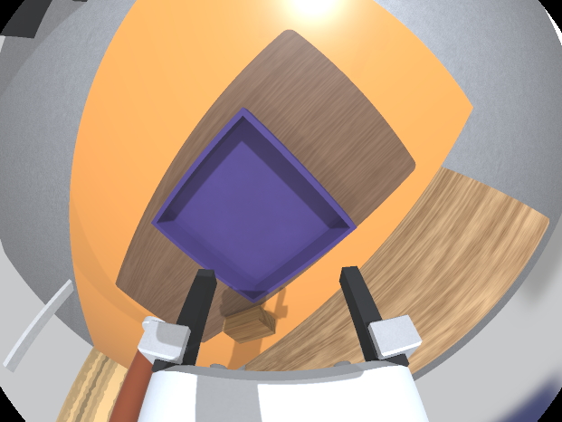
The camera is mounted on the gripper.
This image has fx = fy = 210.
1. How far is the tray located at x=252, y=210 from me, looking through this camera? (in mm)
274
2. I need the actual distance from the block located at x=249, y=325 to the spot at x=374, y=135, not the on-screen one. (in mm)
361
3. Determine whether the block located at x=249, y=325 or the spot at x=314, y=126 is closer to the camera.
spot at x=314, y=126
4. Give me the depth of the spot at x=102, y=114. (in mm)
212
5. Quick one: depth of the spot at x=240, y=337? (in mm)
344
6. Which is closer to where the photo was taken from, the spot at x=368, y=263 or the spot at x=299, y=293?
spot at x=299, y=293
